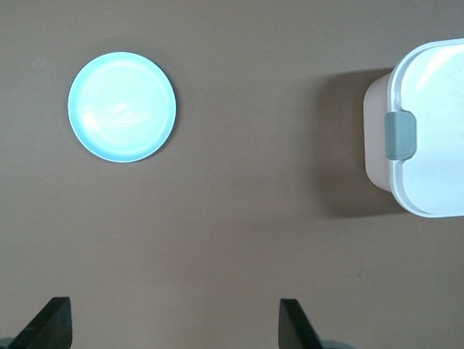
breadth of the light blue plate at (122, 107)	18.8 centimetres
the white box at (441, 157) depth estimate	48.0 centimetres
